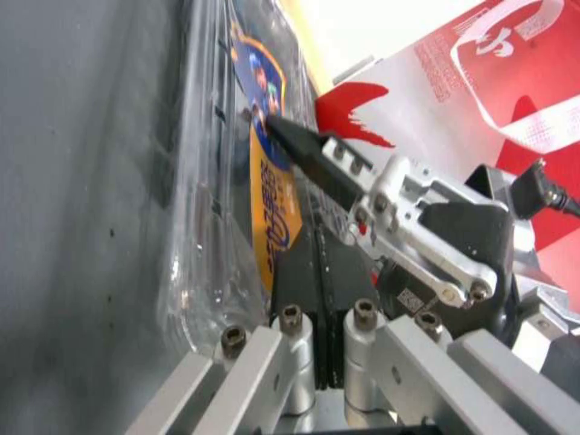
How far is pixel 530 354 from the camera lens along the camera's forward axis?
0.133 m

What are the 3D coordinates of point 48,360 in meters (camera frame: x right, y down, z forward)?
(-0.059, 0.025, 0.071)

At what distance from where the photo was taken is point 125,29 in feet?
0.400

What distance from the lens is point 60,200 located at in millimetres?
83

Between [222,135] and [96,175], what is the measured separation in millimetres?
73

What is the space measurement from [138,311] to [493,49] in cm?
35.3

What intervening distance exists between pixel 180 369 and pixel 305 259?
0.057 meters

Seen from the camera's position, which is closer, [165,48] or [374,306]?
[374,306]

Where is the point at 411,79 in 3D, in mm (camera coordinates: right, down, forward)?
(141, -122, 330)

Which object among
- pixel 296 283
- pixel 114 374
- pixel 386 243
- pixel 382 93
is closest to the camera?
pixel 114 374

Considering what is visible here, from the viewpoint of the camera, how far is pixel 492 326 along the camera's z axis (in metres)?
0.129

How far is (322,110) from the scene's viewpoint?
40.0cm

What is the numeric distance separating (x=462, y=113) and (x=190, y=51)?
0.845ft

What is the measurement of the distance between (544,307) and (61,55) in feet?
0.683

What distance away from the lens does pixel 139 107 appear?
0.118 m

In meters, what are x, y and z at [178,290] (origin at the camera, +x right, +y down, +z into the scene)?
(-0.042, 0.020, 0.111)

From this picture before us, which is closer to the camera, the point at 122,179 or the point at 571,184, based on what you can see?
the point at 122,179

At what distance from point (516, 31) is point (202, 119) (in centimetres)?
31.6

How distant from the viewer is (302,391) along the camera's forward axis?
89 millimetres

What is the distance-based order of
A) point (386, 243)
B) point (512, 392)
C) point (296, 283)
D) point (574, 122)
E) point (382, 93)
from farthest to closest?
1. point (382, 93)
2. point (574, 122)
3. point (386, 243)
4. point (296, 283)
5. point (512, 392)

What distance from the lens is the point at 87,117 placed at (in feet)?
0.315

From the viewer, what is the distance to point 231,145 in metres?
0.160

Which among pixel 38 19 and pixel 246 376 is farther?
pixel 38 19
